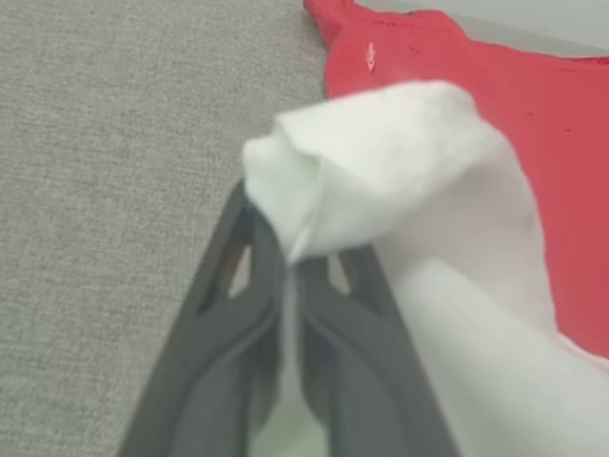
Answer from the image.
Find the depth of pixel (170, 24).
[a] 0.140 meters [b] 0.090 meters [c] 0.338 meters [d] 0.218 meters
[c]
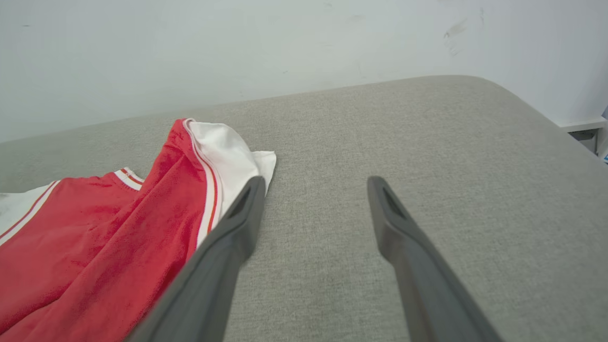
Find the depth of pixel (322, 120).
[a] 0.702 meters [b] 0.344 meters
[b]
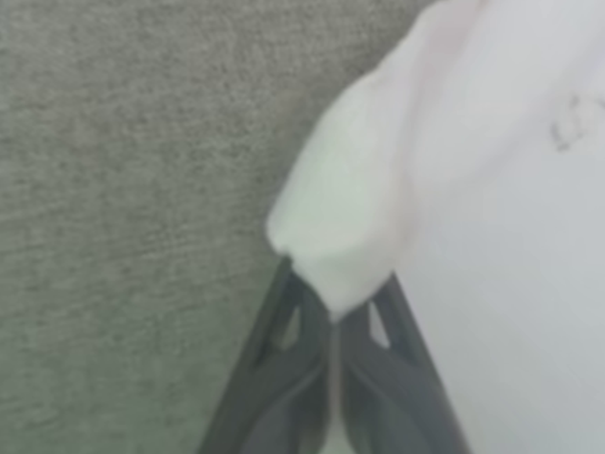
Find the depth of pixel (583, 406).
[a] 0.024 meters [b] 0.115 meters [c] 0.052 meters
[b]
